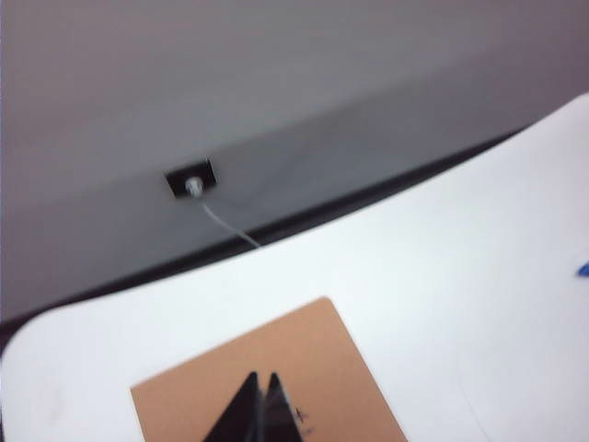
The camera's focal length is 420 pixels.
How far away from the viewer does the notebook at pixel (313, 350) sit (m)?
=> approximately 0.359m
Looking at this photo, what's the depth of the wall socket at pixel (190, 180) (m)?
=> approximately 0.837m
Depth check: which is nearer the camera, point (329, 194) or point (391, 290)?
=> point (391, 290)
